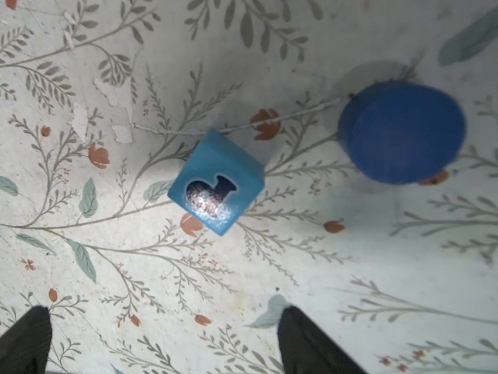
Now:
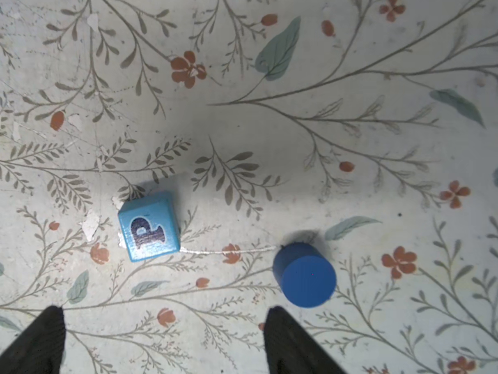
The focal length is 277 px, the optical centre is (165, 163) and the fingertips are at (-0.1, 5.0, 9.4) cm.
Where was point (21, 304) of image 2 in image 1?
[42, 222]
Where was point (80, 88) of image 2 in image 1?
out of view
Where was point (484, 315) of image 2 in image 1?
out of view
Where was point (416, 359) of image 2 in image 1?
out of view
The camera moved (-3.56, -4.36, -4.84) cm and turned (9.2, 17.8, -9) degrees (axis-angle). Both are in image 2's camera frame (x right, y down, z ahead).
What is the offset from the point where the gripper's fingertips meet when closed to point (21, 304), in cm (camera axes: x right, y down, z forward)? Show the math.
Same point in image 1: (42, 222)
Lens distortion: small
Corrected for the turn = (42, 222) rotated by (-9.2, -17.8, 9) degrees = (-108, 257)
Parallax in x = -108 - 21 = -129 px
Pixels from centre = -108 - 165 = -273 px
Depth = (focal length × move right - pixels from centre × move ahead) / parallax = (277 × (-3.56) - (-273) × (-4.84)) / (-129) = (-986.12 - 1321.32) / (-129) = -2307.44 / (-129) = 17.9 cm
Right of the camera ≈ -9.3 cm
Down from the camera ≈ 8.5 cm
From the fingertips = (right, down, depth) - fingertips = (-9.3, 8.5, 17.9) - (-0.1, 5.0, 9.4) = (-9.2, 3.5, 8.5) cm
Is that point where the fingertips would close? no
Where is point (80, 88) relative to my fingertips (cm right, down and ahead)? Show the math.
Same point in image 1: out of view, so can't triangulate
Depth ≈ 15.9 cm
Right of the camera ≈ -4.8 cm
Down from the camera ≈ -4.0 cm
From the fingertips = (right, down, depth) - fingertips = (-4.8, -4.0, 15.9) - (-0.1, 5.0, 9.4) = (-4.7, -9.0, 6.5) cm
Is that point where the fingertips would close? no
